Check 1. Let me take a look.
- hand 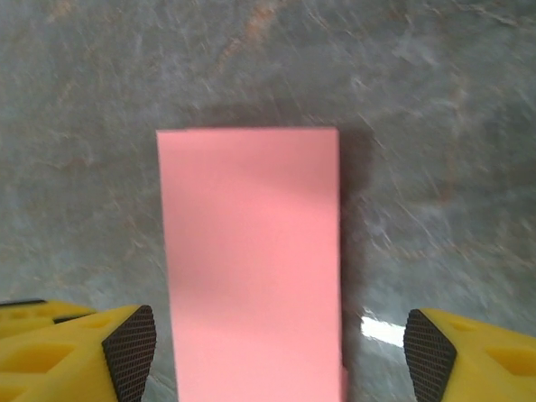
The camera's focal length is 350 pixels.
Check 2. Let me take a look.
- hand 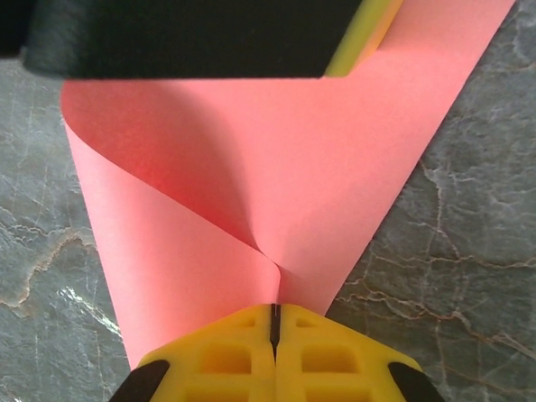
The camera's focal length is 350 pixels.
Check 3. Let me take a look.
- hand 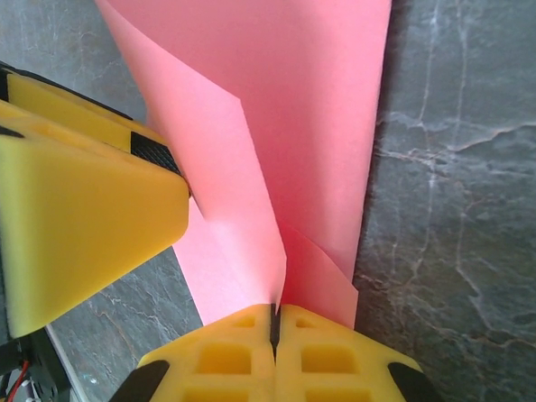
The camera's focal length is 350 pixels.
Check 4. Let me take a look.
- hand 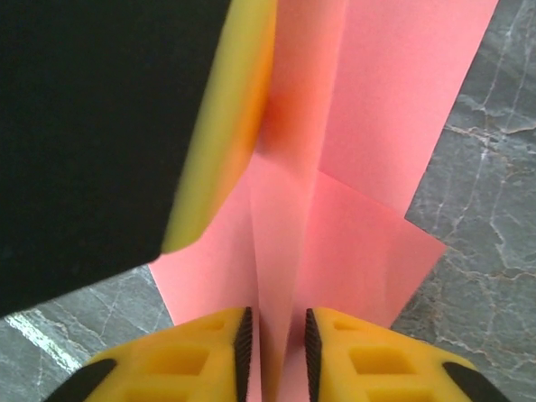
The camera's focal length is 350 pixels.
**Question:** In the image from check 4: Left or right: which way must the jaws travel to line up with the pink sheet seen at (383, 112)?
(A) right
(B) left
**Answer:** A

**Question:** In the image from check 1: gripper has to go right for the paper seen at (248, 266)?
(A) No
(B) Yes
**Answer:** A

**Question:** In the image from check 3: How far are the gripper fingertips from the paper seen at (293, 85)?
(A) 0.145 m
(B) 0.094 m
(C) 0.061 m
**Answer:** C

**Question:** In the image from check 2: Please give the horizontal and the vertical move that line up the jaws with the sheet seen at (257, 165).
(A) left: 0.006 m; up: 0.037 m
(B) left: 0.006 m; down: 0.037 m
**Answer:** A

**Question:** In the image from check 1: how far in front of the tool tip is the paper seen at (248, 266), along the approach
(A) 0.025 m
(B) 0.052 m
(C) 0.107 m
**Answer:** B

